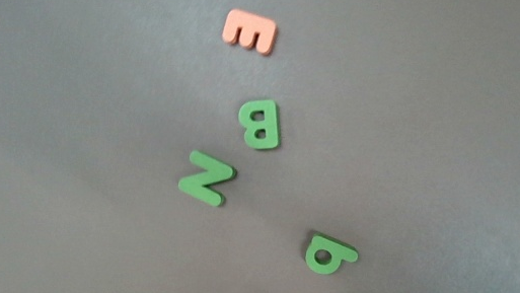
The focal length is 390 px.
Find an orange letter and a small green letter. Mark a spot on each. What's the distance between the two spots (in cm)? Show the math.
Orange letter: pixel (245, 27), depth ~ 25.0 cm
Small green letter: pixel (262, 132), depth ~ 26.4 cm
Difference across the image ~ 6.5 cm
Depth difference = 26.4 - 25.0 = 1.4 cm
Distance = sqrt(difference across the image**2 + depth difference**2) = sqrt(6.5**2 + 1.4**2) = 6.6 cm
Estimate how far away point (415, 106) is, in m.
0.25
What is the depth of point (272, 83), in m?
0.26
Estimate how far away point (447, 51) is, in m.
0.25
